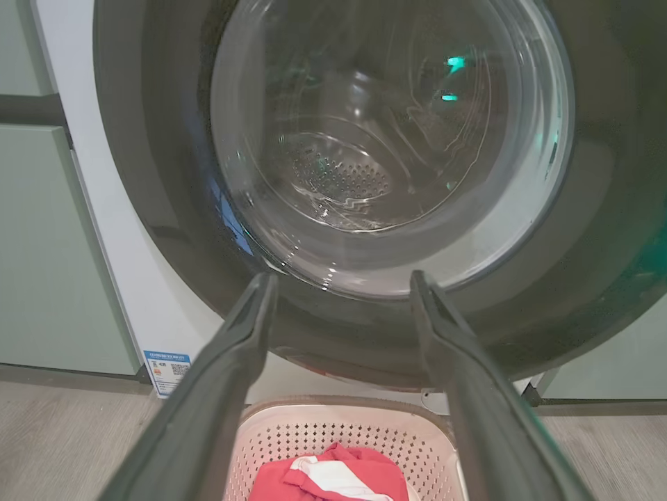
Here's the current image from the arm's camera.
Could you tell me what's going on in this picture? Two gripper fingers reach toward the round door of a front-loading washing machine, with a pink basket holding red and white fabric on the floor below.
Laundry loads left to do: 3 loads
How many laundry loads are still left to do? 3 loads
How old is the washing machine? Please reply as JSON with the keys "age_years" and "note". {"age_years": null, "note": "The machine's age can't be told from the photo."}
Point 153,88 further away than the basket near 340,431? nope
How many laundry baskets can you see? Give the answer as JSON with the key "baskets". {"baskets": 1}
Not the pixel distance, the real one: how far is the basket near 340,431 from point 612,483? Going straight from the basket near 340,431 to point 612,483 covers 47.1 cm.
